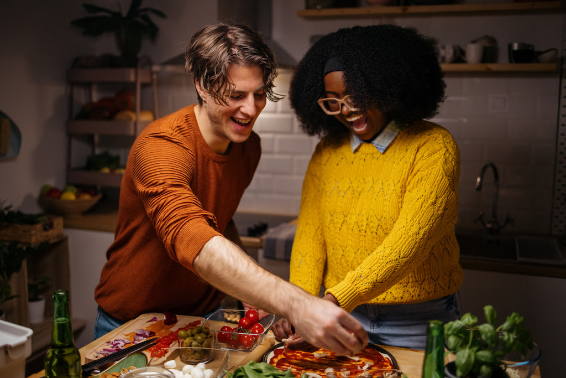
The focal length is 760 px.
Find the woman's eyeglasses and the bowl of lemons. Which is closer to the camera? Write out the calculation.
Woman's eyeglasses: pixel (336, 104), depth ≈ 182.8 cm
Bowl of lemons: pixel (67, 201), depth ≈ 312.9 cm
Compare the depths: 182.8 < 312.9
Answer: woman's eyeglasses
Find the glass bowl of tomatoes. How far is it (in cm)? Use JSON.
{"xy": [239, 328], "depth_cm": 167.2}
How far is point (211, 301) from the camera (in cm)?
196.7
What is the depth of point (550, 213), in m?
2.87
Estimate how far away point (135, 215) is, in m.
1.83
